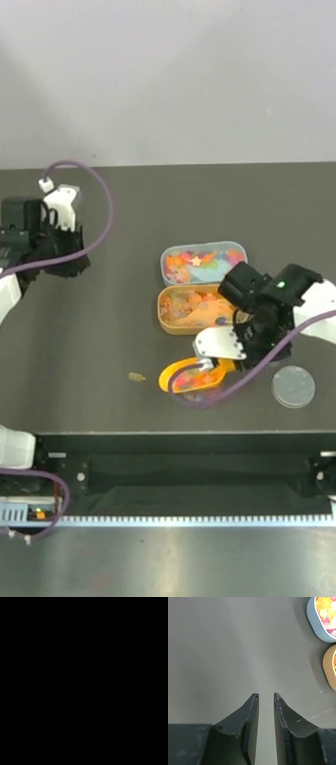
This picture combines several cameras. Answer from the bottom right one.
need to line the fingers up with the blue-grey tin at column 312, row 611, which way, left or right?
right

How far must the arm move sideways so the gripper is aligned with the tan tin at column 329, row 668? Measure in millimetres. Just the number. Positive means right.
114

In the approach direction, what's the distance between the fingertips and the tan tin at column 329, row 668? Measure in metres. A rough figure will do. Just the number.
0.12

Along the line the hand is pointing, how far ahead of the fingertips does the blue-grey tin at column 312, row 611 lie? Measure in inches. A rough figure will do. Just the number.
7

